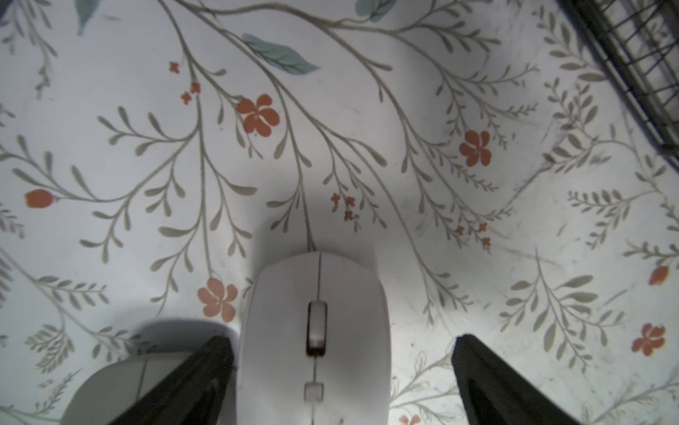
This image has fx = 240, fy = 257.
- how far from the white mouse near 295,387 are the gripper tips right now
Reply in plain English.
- roughly 2.2 centimetres
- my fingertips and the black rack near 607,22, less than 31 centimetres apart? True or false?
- true
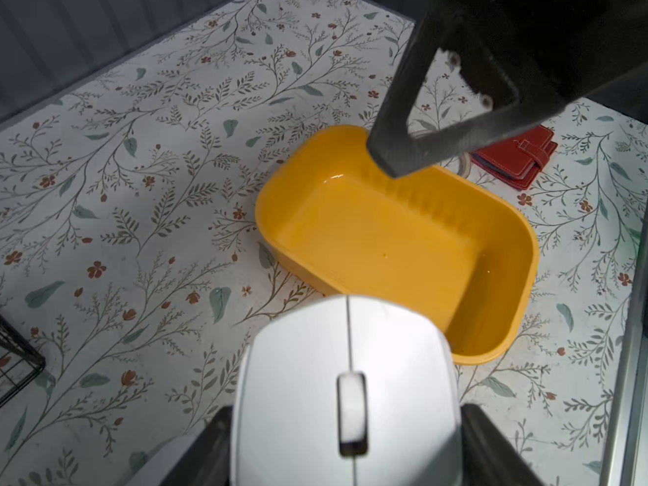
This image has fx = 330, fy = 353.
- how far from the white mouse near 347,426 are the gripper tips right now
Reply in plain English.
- roughly 2.3 centimetres
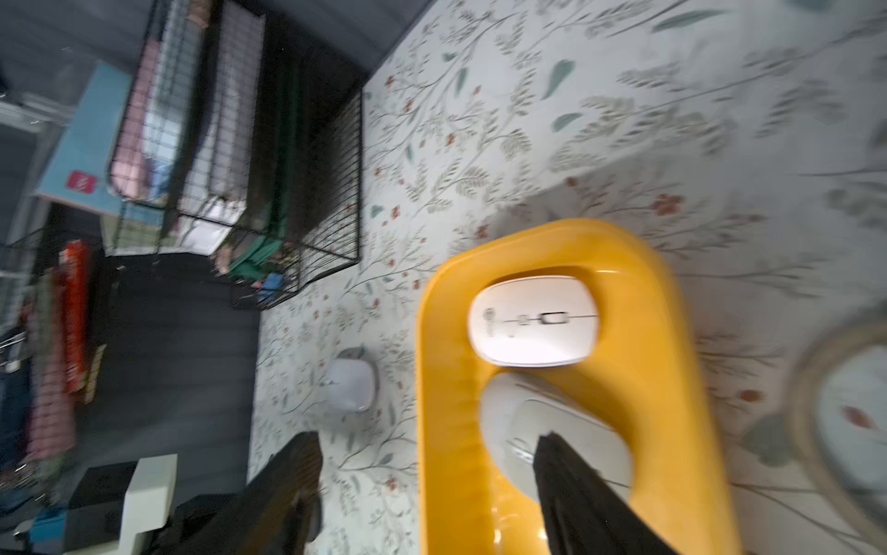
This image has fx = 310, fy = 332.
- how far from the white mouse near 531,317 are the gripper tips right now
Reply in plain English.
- roughly 13.6 centimetres
